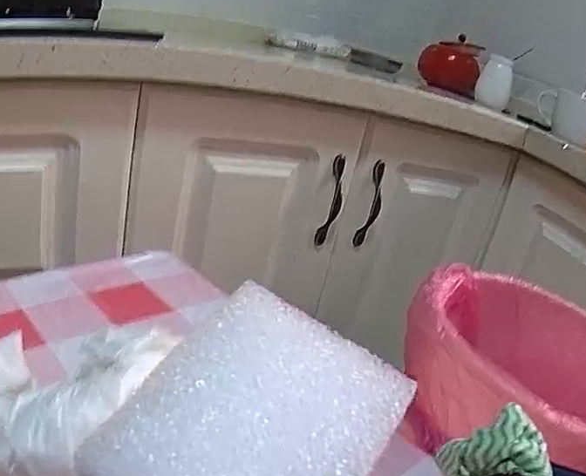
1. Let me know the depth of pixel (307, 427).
10.4cm
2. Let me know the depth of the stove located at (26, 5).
64.4cm
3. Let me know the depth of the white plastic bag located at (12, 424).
17.5cm
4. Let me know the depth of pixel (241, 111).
61.9cm
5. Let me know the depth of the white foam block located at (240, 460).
9.7cm
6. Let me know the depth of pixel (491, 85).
100.1cm
